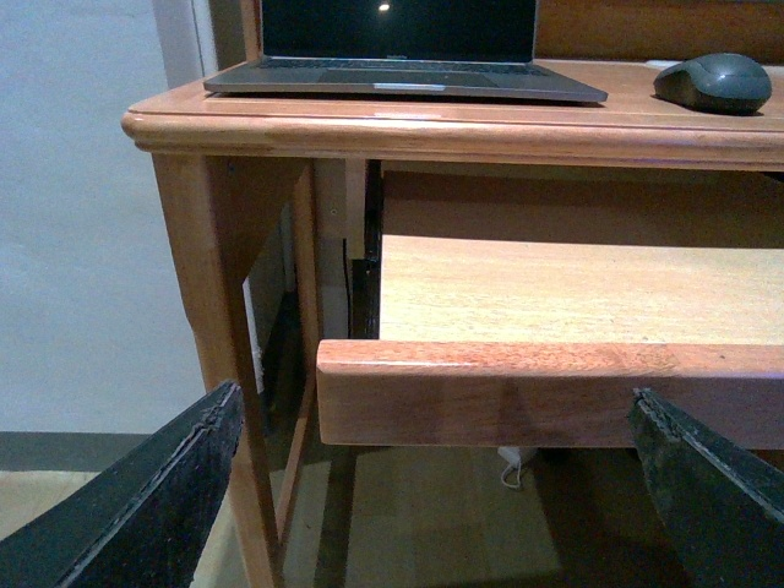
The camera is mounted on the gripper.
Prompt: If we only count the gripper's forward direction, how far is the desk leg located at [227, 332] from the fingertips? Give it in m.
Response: 0.259

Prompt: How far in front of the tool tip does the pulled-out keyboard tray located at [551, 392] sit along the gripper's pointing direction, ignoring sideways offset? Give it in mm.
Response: 81

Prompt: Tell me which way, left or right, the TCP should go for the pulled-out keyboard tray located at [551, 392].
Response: right

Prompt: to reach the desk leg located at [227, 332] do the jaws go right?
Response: nope

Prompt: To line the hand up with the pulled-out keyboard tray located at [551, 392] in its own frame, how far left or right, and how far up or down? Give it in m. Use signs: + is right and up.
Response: (0.059, -0.067)

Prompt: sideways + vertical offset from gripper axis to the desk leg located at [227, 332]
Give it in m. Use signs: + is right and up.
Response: (-0.144, -0.154)

